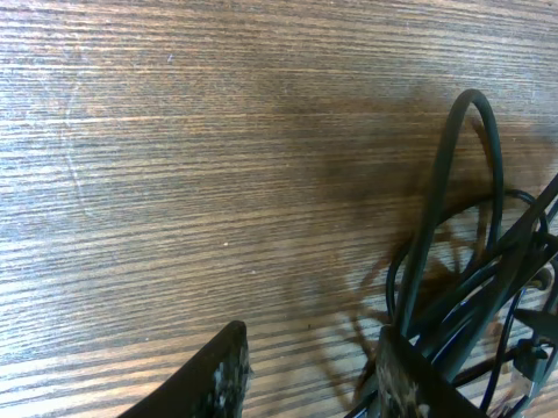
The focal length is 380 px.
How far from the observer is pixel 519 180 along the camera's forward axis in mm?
166

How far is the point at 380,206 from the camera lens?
0.488ft

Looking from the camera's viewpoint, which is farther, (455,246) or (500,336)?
(500,336)

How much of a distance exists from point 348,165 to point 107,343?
4.10 inches

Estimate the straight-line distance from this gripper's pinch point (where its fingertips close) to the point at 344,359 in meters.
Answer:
0.075

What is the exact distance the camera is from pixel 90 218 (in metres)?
0.122

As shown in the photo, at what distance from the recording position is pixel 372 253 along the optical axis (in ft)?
0.500

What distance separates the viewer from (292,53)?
128 millimetres

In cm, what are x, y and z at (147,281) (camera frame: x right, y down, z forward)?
(-4.4, 2.4, 13.1)

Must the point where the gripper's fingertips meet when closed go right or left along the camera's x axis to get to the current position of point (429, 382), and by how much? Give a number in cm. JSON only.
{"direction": "right", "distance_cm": 1.7}

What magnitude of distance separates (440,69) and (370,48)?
1.25 inches

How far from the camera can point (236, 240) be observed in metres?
0.136

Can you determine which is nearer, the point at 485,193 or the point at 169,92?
the point at 169,92

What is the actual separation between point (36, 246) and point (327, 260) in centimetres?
9.6

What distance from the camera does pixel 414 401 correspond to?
2.38 inches

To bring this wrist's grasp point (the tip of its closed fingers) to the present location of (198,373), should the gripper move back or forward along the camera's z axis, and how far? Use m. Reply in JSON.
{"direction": "back", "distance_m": 0.026}

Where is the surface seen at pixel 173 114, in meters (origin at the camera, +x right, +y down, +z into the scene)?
(-0.033, -0.030, 0.122)

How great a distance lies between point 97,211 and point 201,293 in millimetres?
43

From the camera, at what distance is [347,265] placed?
150 millimetres

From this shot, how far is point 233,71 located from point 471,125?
101 millimetres

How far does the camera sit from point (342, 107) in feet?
0.446

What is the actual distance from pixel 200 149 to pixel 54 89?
4.3 cm

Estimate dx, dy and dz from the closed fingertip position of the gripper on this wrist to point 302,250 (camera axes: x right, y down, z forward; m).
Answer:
(0.001, -0.018, 0.049)

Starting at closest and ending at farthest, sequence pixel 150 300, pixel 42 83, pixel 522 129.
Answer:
pixel 42 83 < pixel 150 300 < pixel 522 129

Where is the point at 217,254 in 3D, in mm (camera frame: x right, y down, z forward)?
(-21, 16, 135)

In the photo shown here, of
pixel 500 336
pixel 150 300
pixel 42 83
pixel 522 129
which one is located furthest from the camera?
pixel 500 336

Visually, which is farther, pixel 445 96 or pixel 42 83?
pixel 445 96
